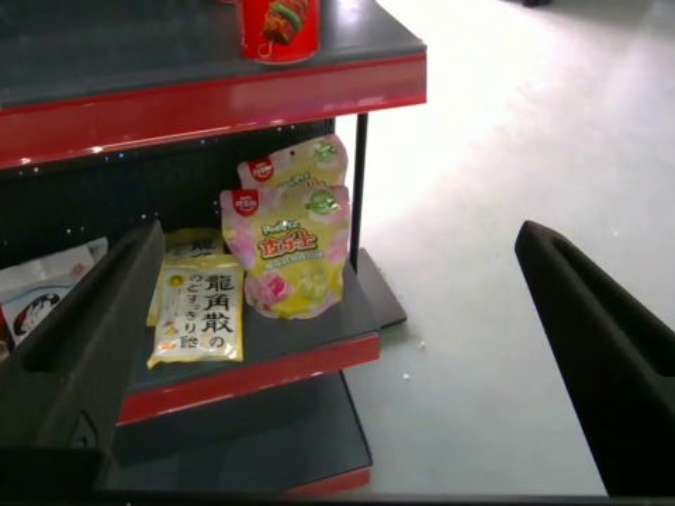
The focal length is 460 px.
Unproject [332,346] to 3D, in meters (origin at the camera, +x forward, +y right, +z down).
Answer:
(0.680, -0.008, 0.137)

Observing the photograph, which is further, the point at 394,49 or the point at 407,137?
the point at 407,137

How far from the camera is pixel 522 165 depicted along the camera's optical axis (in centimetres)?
200.2

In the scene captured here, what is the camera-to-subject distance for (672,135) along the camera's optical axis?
86.59 inches

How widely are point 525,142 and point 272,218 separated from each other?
1.802m

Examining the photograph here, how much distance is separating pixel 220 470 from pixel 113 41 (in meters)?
0.850

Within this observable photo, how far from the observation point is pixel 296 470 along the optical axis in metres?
0.958

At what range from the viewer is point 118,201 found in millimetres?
752

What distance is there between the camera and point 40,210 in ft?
2.347

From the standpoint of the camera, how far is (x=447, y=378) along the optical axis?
1.335 meters

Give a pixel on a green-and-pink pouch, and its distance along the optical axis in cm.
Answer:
(283,260), 64.0 cm

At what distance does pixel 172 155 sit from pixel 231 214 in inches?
8.34

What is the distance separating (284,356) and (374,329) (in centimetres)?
14.3

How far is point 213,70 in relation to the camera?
13.61 inches

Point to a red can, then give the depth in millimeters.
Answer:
(276, 28), 340 millimeters

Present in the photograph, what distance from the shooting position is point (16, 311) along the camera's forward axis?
62.9 centimetres

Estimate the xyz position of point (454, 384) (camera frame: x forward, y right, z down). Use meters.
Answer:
(1.327, 0.328, 0.371)

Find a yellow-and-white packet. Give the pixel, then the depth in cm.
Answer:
(198, 316), 66.7 cm

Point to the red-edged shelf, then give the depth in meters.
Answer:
[135, 120], 0.334 meters

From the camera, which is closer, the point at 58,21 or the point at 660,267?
the point at 58,21

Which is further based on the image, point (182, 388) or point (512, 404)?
point (512, 404)
